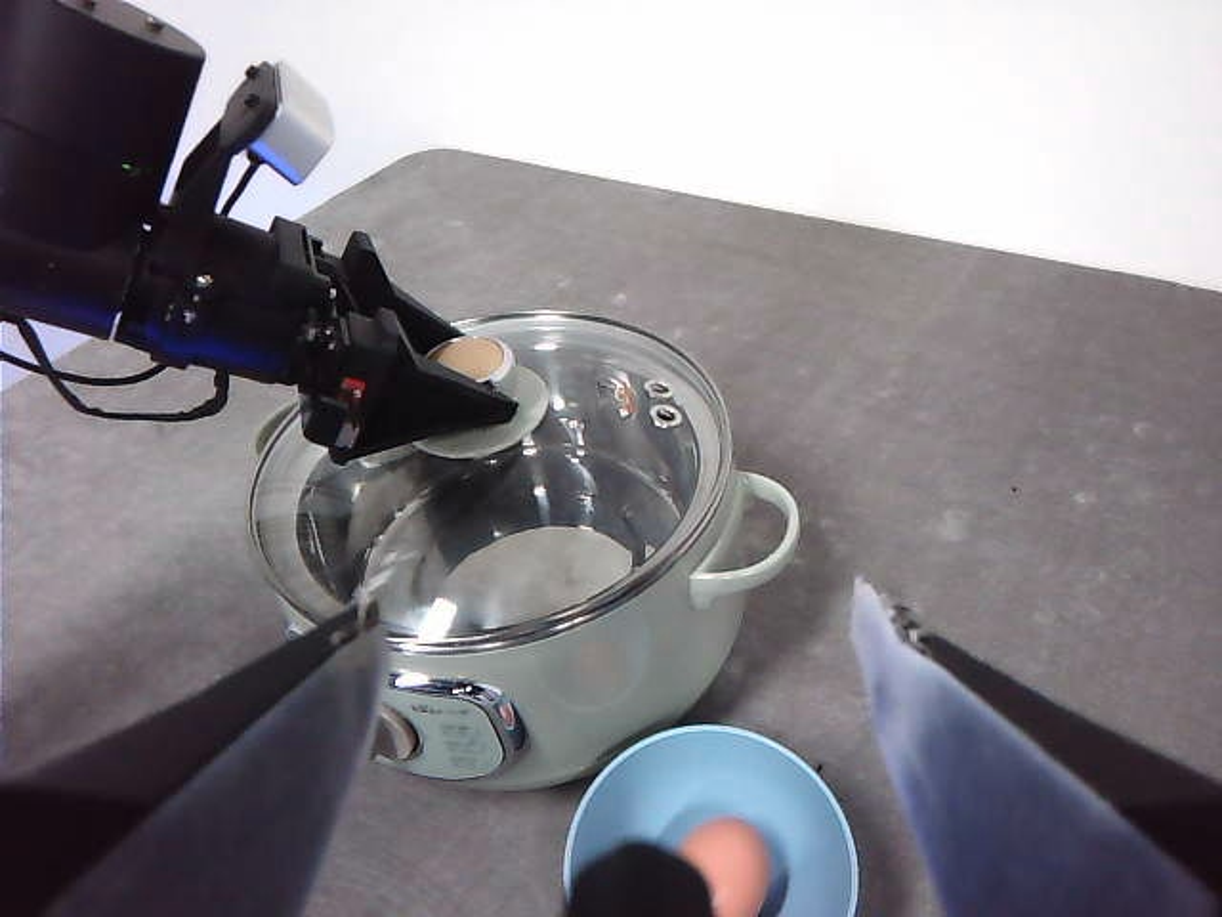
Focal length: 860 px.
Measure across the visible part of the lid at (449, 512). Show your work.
Physical size ≈ 23.0 cm
Edges: (289, 599), (704, 375)
Size in the image = √((704 - 289)² + (599 - 375)²) = 472 px
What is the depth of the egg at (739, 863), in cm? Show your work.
Physical size ≈ 3.1 cm
Edges: (707, 882), (767, 848)
Size in the image = √((767 - 707)² + (882 - 848)²) = 69 px
Distance from the camera = focal length × physical size / size in the image = 860 × 3.1 / 69 = 38.6 cm
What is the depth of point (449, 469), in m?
0.53
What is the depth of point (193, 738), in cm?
8.6
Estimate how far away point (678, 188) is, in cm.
93.2
